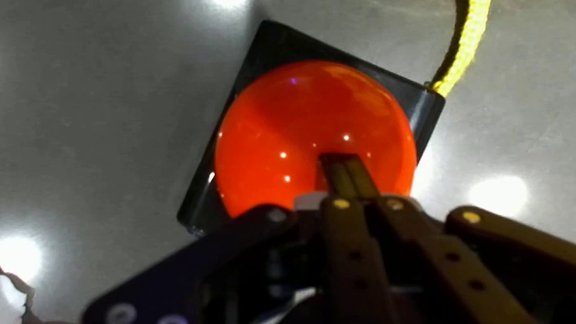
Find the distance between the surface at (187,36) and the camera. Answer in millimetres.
286 millimetres
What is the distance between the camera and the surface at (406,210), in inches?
5.1 inches
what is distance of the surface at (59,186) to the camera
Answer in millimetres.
289 millimetres
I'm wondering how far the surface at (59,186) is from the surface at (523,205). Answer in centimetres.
29.5 centimetres
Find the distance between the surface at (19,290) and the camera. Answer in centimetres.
29.1 centimetres
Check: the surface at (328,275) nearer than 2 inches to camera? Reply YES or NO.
NO
